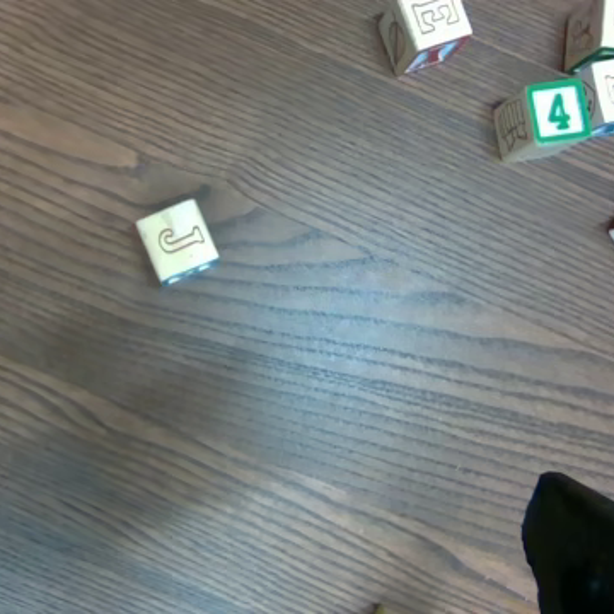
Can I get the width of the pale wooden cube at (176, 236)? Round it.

1 in

